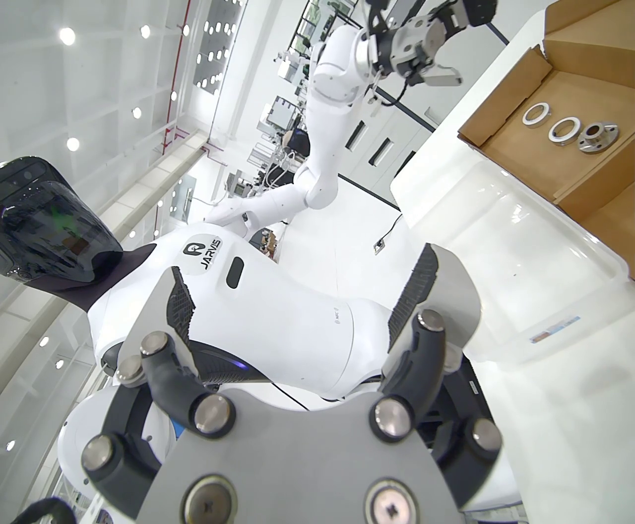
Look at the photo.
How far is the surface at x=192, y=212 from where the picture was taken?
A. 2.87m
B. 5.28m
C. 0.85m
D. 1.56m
B
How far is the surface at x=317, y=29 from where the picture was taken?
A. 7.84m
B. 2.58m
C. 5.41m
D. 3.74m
D
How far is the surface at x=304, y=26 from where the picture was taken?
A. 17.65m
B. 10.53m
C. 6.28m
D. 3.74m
D
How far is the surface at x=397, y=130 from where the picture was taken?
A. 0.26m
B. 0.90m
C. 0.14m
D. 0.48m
B
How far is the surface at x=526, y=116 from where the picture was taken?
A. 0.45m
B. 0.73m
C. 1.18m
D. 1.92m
A
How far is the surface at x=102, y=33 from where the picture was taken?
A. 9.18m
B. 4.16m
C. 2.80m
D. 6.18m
C
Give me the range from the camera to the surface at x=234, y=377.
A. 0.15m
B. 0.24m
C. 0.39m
C
